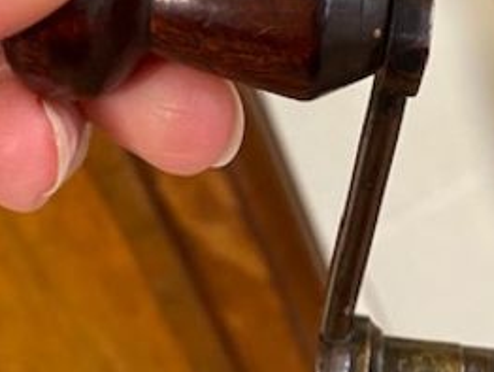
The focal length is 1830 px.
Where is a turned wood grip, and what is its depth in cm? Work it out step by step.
Position in the image: (212, 8)
Edge pixels: (8, 38), (389, 0)
Span in the image = sqrt((389 - 8)^2 + (38 - 0)^2) = 383 px
True span: about 3.6 cm
Depth = focal length * true span / span in the image = 1830 * 3.6 / 383 = 17.2 cm
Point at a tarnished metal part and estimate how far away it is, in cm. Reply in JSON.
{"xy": [428, 361], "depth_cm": 18.9}
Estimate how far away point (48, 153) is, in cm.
20.7
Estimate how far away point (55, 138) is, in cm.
20.7
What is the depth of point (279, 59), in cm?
17.1
